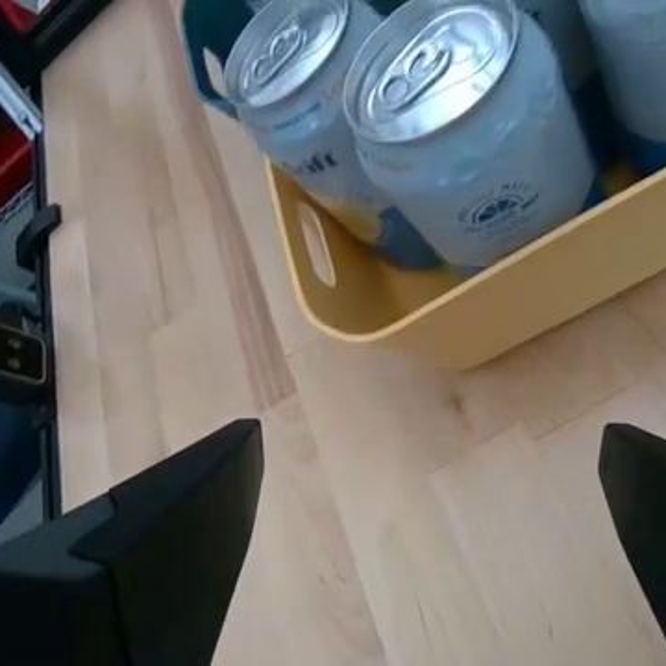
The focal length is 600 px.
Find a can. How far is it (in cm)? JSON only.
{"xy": [476, 158], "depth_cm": 16.2}
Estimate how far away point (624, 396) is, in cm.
23.1
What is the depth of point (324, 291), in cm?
23.7
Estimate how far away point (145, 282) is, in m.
0.42
